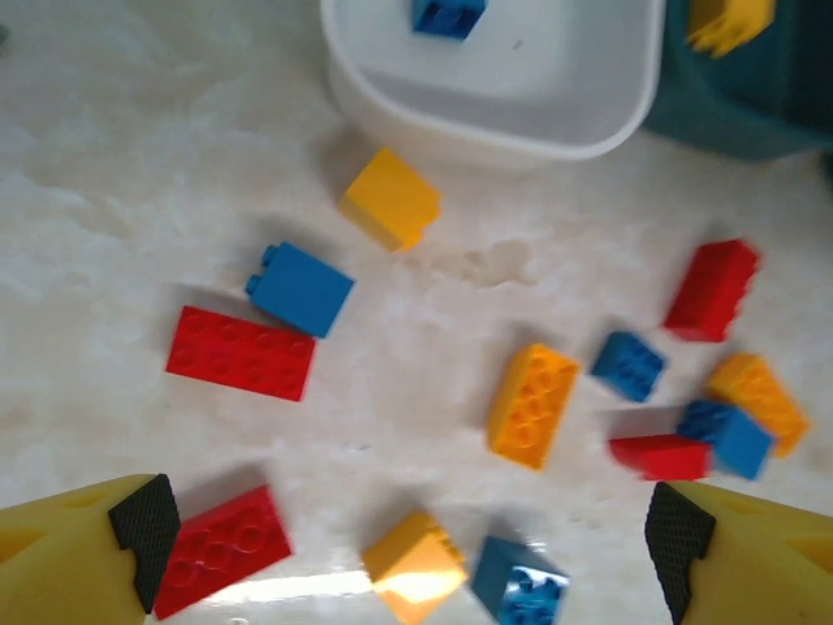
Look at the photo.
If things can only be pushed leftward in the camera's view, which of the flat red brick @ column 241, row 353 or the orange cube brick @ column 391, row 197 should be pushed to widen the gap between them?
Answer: the flat red brick
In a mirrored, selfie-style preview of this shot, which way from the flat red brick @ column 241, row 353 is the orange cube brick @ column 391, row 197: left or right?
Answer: left
